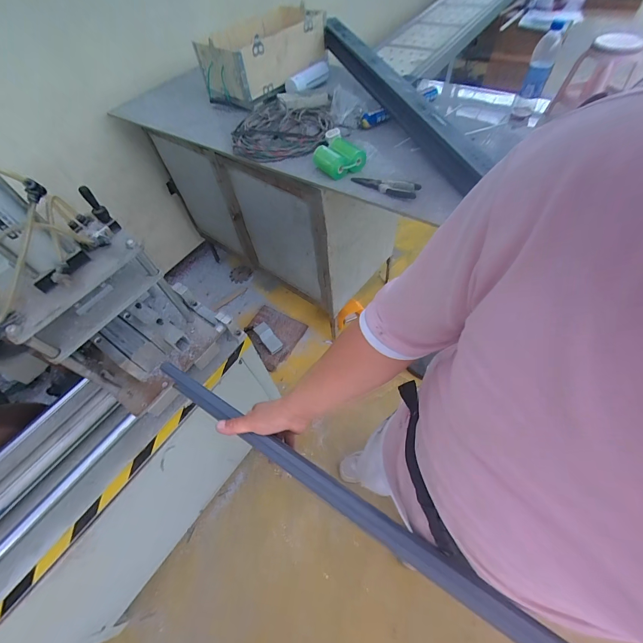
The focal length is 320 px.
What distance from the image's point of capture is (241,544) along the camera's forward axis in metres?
1.21

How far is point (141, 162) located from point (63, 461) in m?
1.47

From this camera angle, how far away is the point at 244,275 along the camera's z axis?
2019 millimetres

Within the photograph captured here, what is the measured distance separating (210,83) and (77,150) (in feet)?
2.77

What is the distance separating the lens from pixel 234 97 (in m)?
1.17

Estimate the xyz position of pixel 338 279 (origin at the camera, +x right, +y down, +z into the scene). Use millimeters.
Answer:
(74, -182, 1384)

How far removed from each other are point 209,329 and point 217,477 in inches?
31.43

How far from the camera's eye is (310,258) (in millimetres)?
1288

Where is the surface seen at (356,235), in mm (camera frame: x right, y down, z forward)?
(136, -332, 1222)

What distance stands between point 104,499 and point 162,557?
2.052 feet

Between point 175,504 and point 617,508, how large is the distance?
4.549 feet

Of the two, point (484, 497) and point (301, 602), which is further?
point (301, 602)

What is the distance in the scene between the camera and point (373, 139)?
3.428 ft

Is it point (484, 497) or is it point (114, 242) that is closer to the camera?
point (484, 497)

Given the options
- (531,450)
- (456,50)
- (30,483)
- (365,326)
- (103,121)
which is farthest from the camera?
(456,50)

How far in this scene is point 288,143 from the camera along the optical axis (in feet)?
3.26

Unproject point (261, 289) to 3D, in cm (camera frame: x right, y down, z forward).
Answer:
(-38.4, -20.8, 203.9)

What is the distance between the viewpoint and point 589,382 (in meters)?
0.19

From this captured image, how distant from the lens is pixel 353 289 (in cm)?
153.7

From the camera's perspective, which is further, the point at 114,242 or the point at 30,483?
the point at 30,483

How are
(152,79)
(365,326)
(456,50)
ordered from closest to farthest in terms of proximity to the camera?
1. (365,326)
2. (152,79)
3. (456,50)

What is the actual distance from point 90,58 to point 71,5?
15.1 cm

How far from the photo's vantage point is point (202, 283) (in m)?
2.01
